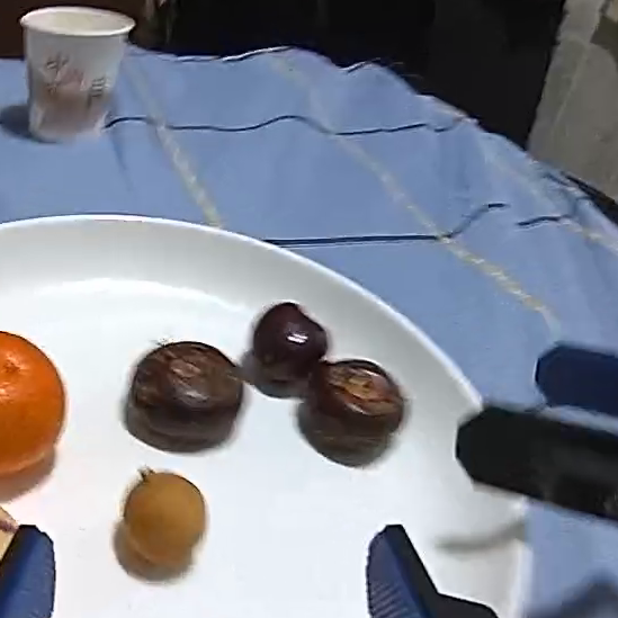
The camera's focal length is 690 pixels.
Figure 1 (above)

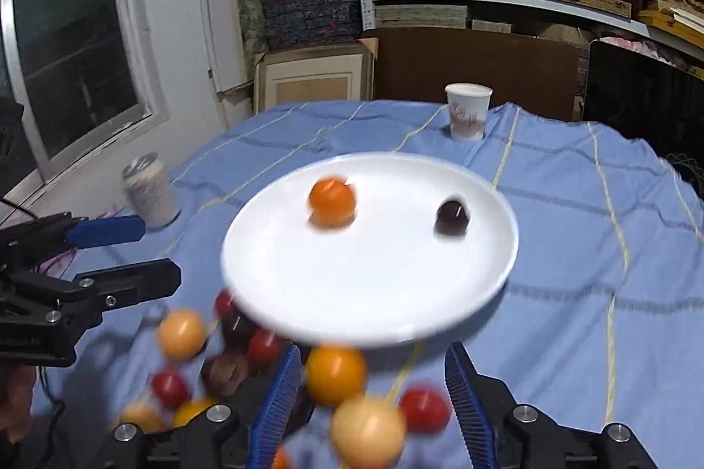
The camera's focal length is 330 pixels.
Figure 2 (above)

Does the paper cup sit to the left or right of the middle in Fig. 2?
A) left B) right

B) right

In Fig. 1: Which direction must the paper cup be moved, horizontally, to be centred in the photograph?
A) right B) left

A) right

